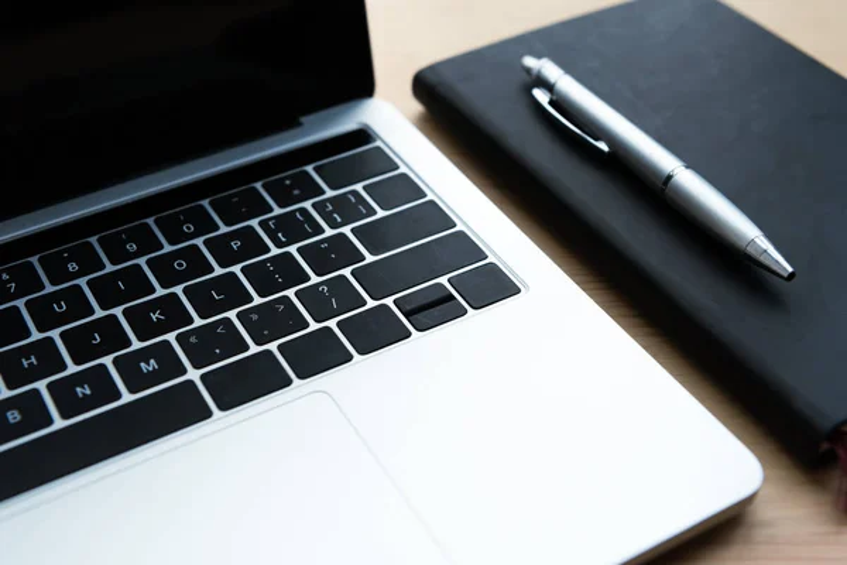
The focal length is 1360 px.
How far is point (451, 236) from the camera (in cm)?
44.9
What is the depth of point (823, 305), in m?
0.418
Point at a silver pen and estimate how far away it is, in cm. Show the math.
Location: (651, 164)
Endpoints: (521, 60), (792, 274)
Size in the image = sqrt((792 - 521)^2 + (274 - 60)^2) = 345 px
Real size ≈ 11.8 cm
Distance = focal length * real size / size in the image = 1360 * 11.8 / 345 = 46.5 cm
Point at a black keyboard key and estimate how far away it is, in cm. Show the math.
Location: (418, 264)
Endpoints: (359, 283), (477, 246)
Size in the image = sqrt((477 - 359)^2 + (283 - 246)^2) = 124 px
Real size ≈ 4.0 cm
Distance = focal length * real size / size in the image = 1360 * 4.0 / 124 = 43.9 cm
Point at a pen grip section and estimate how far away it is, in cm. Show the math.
Location: (710, 209)
Endpoints: (671, 180), (751, 239)
Size in the image = sqrt((751 - 671)^2 + (239 - 180)^2) = 99 px
Real size ≈ 3.2 cm
Distance = focal length * real size / size in the image = 1360 * 3.2 / 99 = 44.0 cm
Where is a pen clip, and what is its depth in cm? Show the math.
Location: (563, 122)
Endpoints: (532, 91), (607, 153)
Size in the image = sqrt((607 - 532)^2 + (153 - 91)^2) = 97 px
Real size ≈ 3.6 cm
Distance = focal length * real size / size in the image = 1360 * 3.6 / 97 = 50.5 cm
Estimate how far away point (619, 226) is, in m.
0.453
